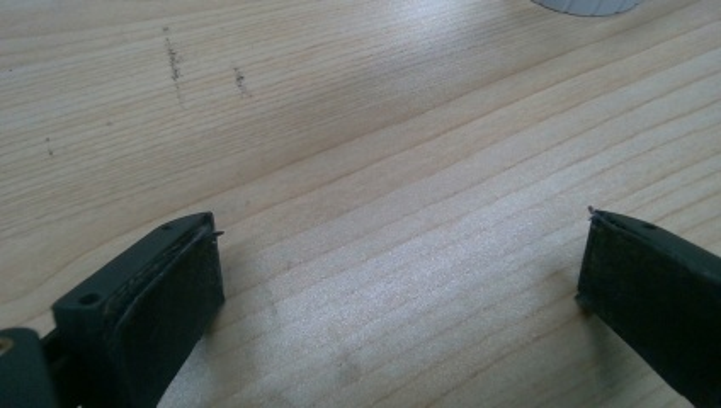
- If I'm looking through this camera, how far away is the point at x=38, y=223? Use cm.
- 10.7 cm.
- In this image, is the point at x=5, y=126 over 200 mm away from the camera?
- No.
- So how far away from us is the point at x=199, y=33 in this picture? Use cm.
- 14.2 cm.
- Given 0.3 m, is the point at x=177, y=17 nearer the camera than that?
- Yes.
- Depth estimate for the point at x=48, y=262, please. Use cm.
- 10.2 cm.
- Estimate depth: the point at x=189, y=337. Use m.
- 0.073 m.
